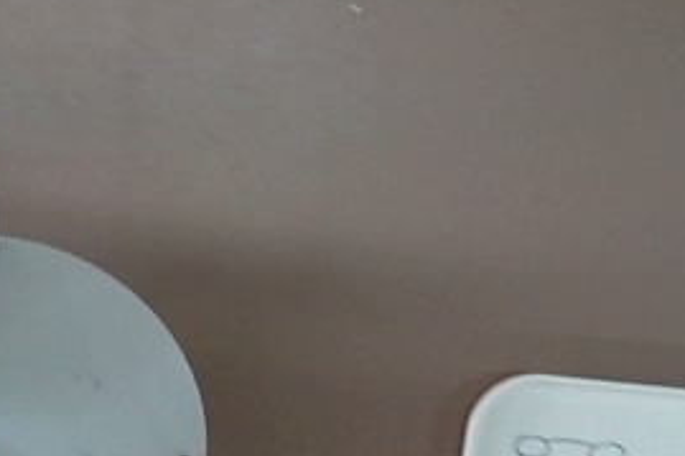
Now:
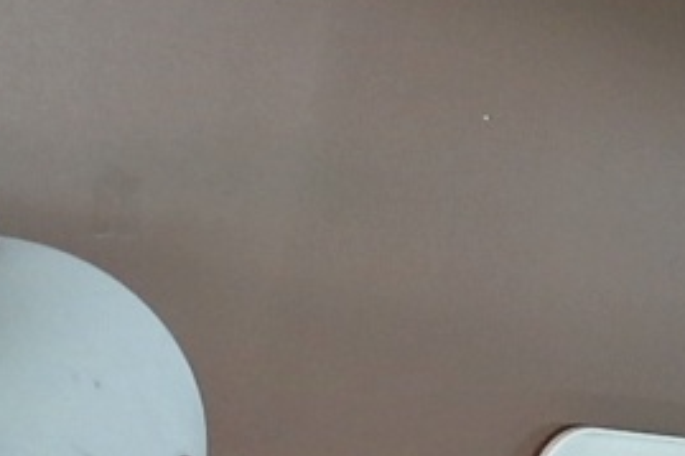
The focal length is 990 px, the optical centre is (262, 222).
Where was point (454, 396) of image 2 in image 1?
[352, 337]
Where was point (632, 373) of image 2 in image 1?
[603, 308]
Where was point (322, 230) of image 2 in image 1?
[159, 150]
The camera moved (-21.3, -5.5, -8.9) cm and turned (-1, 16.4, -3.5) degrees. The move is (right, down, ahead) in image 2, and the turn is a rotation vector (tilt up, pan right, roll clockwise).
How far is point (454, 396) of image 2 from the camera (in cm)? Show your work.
In image 1: (352, 337)
Lens distortion: small
With the camera's turn undone = (352, 337) rotated by (1, -16.4, 3.5) degrees = (59, 318)
Disparity in x = 59 − 454 = -395 px
Pixels from centre = 59 − 262 = -203 px
Depth = (focal length × move right − pixels from centre × move ahead) / disparity = (990 × (-21.3) − (-203) × (-8.9)) / (-395) = (-21087 − 1806.7) / (-395) = -22893.7 / (-395) = 58.0 cm
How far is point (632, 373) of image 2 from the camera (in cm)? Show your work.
In image 1: (603, 308)
Lens distortion: small
With the camera's turn undone = (603, 308) rotated by (1, -16.4, 3.5) degrees = (302, 298)
Disparity in x = 302 − 632 = -330 px
Pixels from centre = 302 − 262 = 40 px
Depth = (focal length × move right − pixels from centre × move ahead) / disparity = (990 × (-21.3) − 40 × (-8.9)) / (-330) = (-21087 − (-356)) / (-330) = -20731 / (-330) = 62.8 cm
